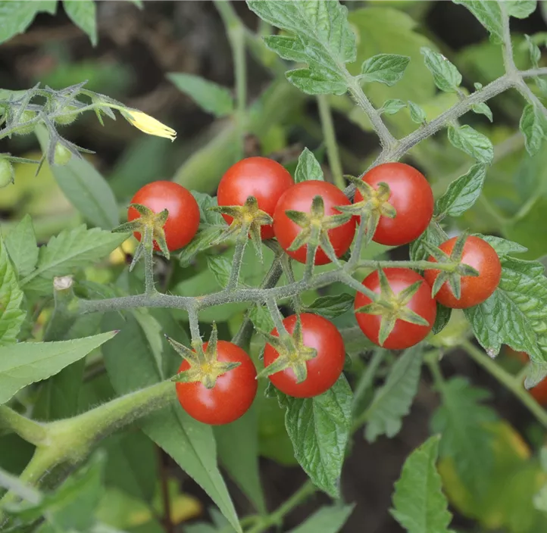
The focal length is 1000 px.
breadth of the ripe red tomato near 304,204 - 2 centimetres
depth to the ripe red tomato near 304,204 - 26 centimetres
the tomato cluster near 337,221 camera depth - 25 centimetres
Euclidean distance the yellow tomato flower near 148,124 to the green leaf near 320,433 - 10 centimetres
